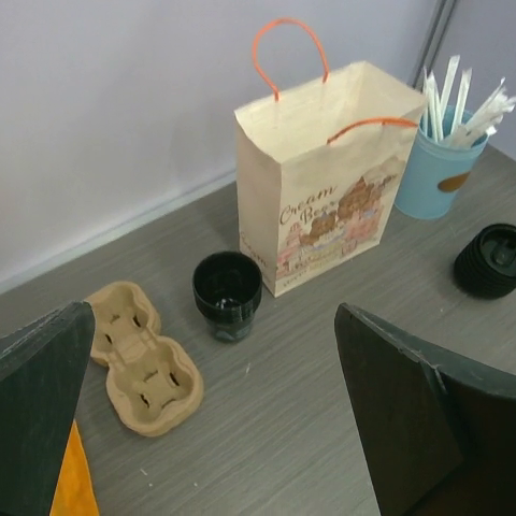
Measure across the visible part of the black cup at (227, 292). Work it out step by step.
True size ≈ 12.9 cm
Edge pixels: (227, 252), (227, 341)
Apparent size = 341 - 252 = 89 px
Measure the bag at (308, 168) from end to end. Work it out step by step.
True size ≈ 32.6 cm
Edge pixels: (269, 290), (341, 69)
Apparent size = √((341 - 269)² + (290 - 69)²) = 232 px
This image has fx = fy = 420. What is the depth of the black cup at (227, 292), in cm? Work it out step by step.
Distance from the camera = focal length · true size / apparent size = 420 · 12.9 / 89 = 60.9 cm
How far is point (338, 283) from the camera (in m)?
0.674
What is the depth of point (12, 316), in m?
0.671
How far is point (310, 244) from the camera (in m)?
0.604
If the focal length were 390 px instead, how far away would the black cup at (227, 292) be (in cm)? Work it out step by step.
Distance from the camera = focal length · true size / apparent size = 390 · 12.9 / 89 = 56.5 cm
